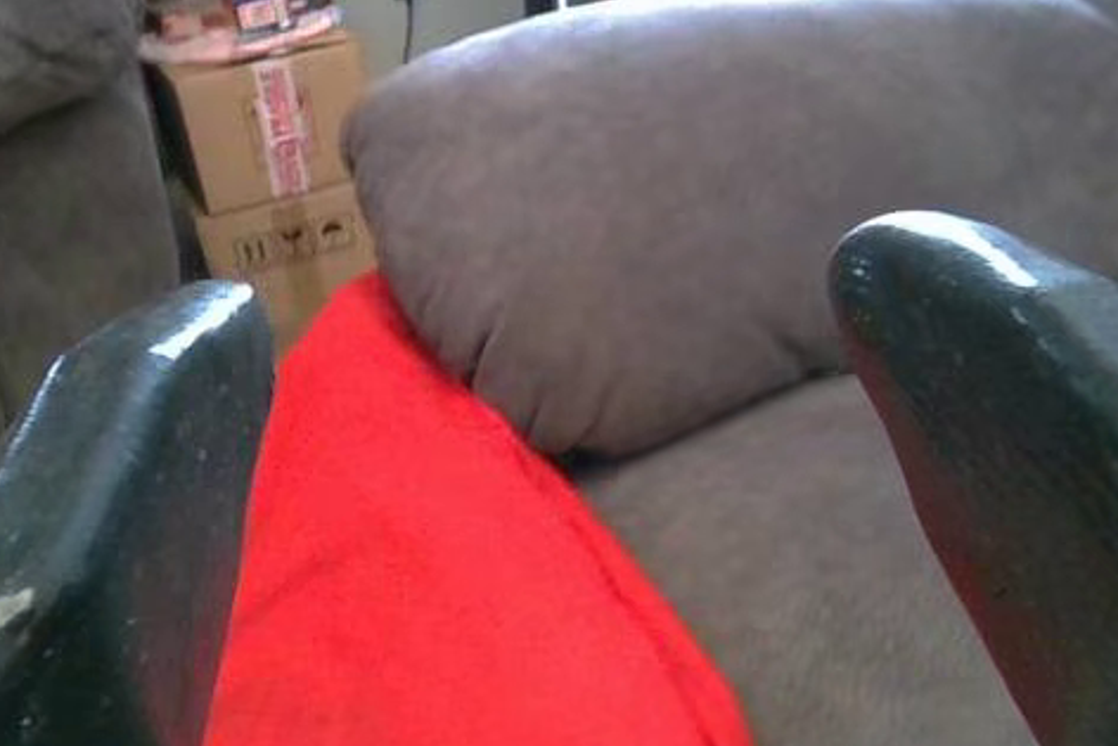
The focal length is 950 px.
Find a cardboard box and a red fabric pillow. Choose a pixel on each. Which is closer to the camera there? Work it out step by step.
Cardboard box: at (261, 121), depth ~ 112.6 cm
Red fabric pillow: at (463, 678), depth ~ 31.4 cm
Compare the depths: 31.4 < 112.6
Answer: red fabric pillow
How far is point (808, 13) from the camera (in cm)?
49.6
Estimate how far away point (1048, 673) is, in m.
0.074
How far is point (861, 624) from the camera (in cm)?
32.1
